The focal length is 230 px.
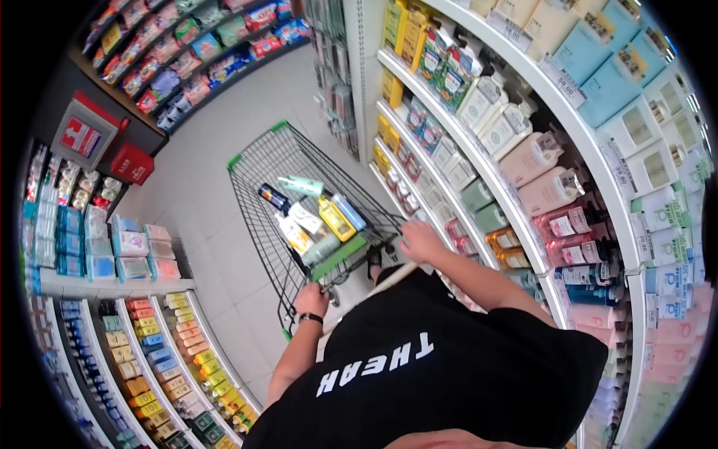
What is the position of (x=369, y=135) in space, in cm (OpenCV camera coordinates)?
(-0.2, -52.8, 121.3)

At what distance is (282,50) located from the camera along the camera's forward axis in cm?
177.5

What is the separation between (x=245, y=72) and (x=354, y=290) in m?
2.42

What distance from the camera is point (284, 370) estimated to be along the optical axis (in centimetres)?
39.8

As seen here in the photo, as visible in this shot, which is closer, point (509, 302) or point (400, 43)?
point (509, 302)

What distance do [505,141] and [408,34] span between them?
403 mm

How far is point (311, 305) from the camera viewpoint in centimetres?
62.2

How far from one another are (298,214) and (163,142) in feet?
7.32

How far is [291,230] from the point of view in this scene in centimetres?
108.6

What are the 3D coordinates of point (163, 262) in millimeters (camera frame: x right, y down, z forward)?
(-1586, 250, 1202)

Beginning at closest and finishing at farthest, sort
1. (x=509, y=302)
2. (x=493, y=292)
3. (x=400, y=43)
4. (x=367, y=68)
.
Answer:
(x=509, y=302), (x=493, y=292), (x=400, y=43), (x=367, y=68)

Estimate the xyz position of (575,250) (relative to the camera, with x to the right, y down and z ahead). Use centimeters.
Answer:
(48.6, 5.0, 37.7)

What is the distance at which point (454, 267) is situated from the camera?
53.7 centimetres

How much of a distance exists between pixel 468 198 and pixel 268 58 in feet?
8.19

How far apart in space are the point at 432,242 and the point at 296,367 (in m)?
0.46

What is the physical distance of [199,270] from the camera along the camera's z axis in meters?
1.58

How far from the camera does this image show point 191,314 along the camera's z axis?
4.281 ft

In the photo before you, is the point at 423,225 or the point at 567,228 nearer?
the point at 567,228

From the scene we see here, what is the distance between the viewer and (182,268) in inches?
54.01

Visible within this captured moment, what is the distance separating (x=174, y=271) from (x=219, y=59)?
2.16 metres

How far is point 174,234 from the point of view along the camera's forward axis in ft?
5.40

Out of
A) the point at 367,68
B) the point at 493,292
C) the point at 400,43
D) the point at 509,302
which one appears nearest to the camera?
the point at 509,302
